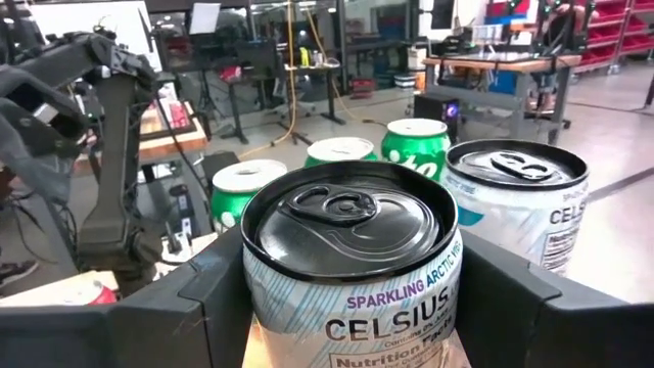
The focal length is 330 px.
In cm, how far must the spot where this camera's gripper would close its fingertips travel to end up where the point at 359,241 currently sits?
3.2

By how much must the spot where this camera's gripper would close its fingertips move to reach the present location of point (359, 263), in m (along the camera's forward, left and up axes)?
(-0.038, 0.003, 0.001)

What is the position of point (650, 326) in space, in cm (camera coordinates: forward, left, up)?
(4.3, -4.2, -1.9)

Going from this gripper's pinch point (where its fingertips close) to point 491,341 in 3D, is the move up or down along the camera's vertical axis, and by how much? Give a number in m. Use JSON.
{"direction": "down", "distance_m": 0.019}

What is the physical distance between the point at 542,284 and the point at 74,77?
0.511 meters

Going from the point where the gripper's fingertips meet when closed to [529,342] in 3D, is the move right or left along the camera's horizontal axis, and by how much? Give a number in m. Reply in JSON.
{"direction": "right", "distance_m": 0.029}

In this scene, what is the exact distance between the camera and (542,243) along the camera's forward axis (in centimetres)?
12.4

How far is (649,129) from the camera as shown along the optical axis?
3.248 meters

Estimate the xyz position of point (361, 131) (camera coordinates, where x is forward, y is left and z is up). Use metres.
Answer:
(3.985, -0.438, 0.592)

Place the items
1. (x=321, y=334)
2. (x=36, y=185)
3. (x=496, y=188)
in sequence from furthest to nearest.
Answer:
(x=36, y=185), (x=496, y=188), (x=321, y=334)

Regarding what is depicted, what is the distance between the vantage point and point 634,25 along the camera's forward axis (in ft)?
17.191

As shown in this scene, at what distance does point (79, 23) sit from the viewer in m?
2.756

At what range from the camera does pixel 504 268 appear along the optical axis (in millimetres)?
72

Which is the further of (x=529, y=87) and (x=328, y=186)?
(x=529, y=87)

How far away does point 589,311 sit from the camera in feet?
0.174

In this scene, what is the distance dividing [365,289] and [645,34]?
775.8 cm

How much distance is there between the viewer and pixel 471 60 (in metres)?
3.022

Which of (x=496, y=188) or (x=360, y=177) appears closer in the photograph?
(x=360, y=177)

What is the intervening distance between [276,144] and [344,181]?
379.1 centimetres

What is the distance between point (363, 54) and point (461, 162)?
5.250 meters

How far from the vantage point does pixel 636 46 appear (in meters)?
5.332

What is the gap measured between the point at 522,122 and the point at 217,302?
3.515 meters

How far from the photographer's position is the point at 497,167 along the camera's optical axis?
139mm

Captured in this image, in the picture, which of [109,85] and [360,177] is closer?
[360,177]

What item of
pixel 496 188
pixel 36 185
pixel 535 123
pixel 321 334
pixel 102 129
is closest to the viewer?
pixel 321 334

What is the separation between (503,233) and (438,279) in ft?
0.223

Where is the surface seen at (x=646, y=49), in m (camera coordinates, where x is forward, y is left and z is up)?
(5.404, -5.277, 2.147)
